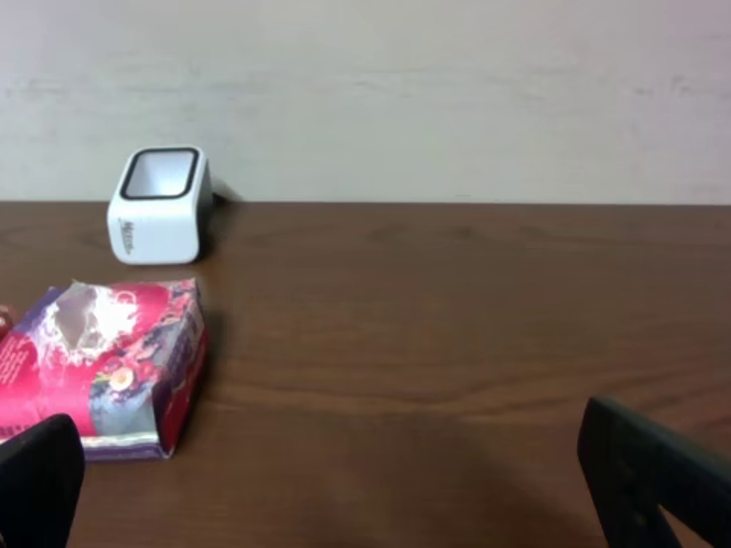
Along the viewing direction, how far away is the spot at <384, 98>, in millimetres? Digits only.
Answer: 552
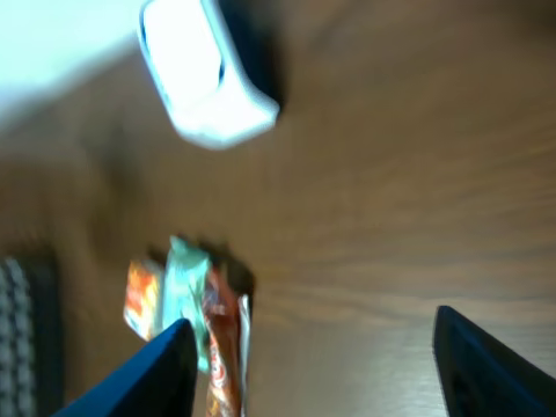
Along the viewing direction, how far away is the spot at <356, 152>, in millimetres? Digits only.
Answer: 310
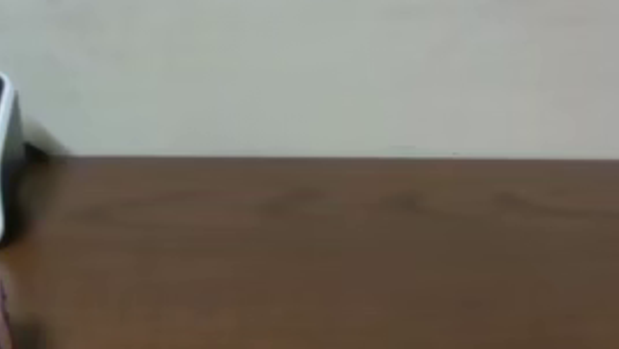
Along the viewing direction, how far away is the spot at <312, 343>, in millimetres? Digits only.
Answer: 397
